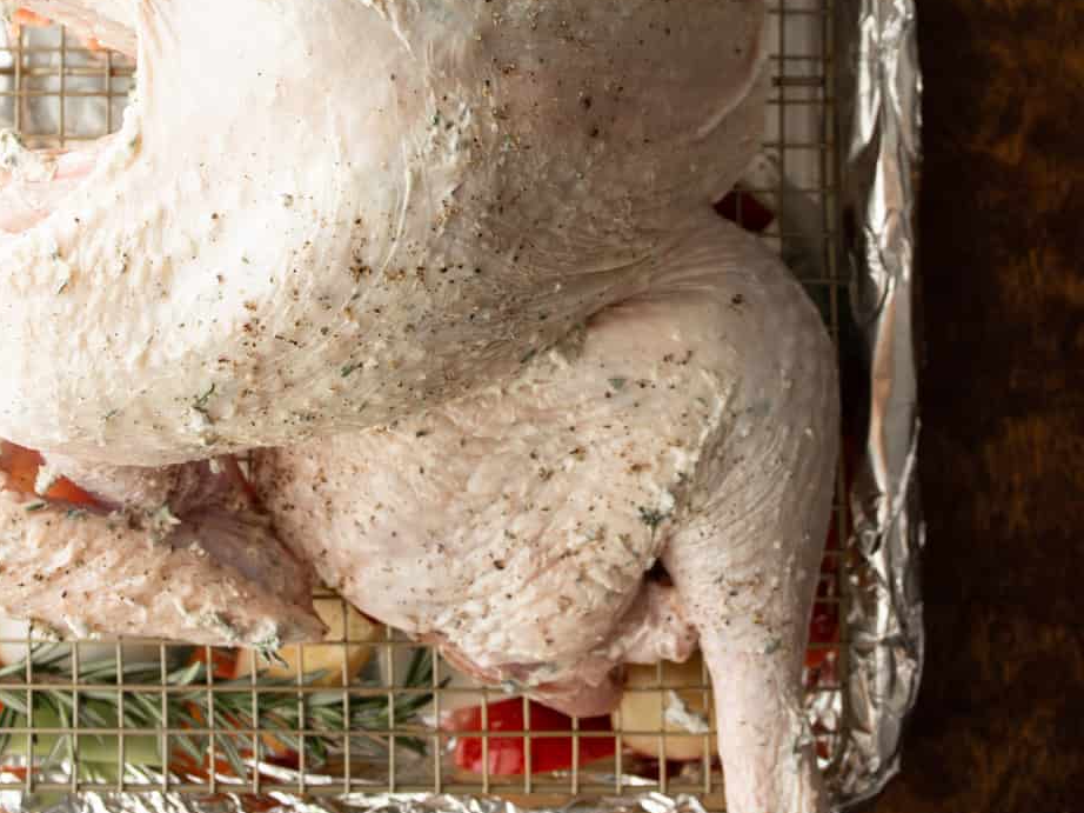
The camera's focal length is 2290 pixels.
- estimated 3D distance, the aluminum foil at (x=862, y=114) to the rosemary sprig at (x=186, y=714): 29cm
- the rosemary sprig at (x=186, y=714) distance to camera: 74cm
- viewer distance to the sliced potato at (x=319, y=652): 74cm
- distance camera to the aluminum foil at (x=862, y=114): 73cm
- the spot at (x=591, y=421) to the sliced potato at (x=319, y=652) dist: 16cm
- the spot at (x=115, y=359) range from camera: 57cm
